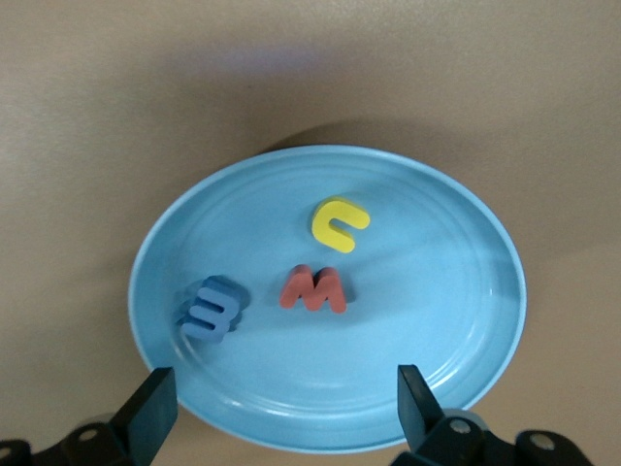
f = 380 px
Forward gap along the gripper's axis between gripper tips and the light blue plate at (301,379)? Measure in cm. Approx. 7 cm.
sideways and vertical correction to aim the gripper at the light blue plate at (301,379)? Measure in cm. That's 0 cm right and 4 cm down.
